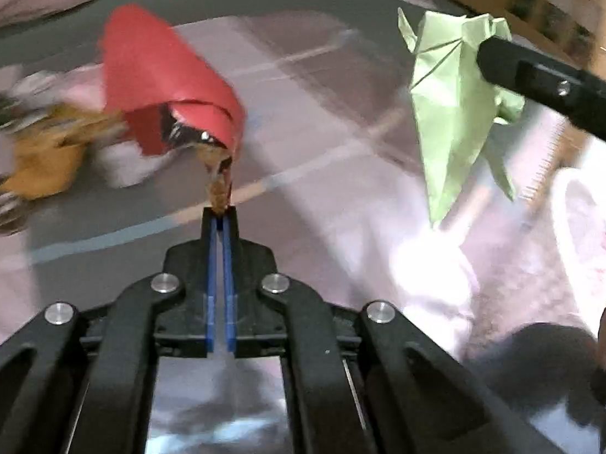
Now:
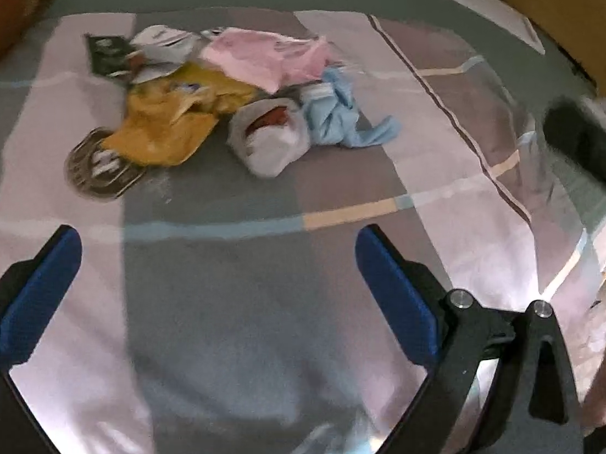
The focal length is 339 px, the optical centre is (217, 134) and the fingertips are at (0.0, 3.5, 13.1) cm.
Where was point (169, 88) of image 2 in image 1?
[44, 129]
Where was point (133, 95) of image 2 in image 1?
[16, 143]
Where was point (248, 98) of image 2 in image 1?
[112, 122]
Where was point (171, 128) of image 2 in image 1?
[48, 163]
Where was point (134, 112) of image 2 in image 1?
[18, 157]
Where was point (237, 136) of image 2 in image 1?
[104, 158]
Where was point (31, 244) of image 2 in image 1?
out of view
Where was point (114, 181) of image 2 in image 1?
[18, 217]
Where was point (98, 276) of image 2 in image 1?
[17, 297]
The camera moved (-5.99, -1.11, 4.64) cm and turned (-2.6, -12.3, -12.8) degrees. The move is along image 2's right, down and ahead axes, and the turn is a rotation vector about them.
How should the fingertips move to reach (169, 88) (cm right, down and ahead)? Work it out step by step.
Same point in image 1: (44, 129)
Lens distortion: too large to triangulate
Estimated depth ≈ 31.8 cm
Right of the camera = (x - centre x) × depth / focal length = (169 - 217) × 31.8 / 339 = -4.5 cm
Down from the camera = (y - centre y) × depth / focal length = (88 - 134) × 31.8 / 339 = -4.3 cm
From the fingertips = (right, down, depth) - fingertips = (-4.5, -4.3, 31.8) - (0.0, 3.5, 13.1) = (-4.5, -7.8, 18.7) cm
Between the fingers? no
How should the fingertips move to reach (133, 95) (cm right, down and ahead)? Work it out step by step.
Same point in image 1: (16, 143)
Lens distortion: too large to triangulate
Estimated depth ≈ 33.0 cm
Right of the camera ≈ -8.4 cm
Down from the camera ≈ -3.9 cm
From the fingertips = (right, down, depth) - fingertips = (-8.4, -3.9, 33.0) - (0.0, 3.5, 13.1) = (-8.4, -7.4, 19.9) cm
Between the fingers? no
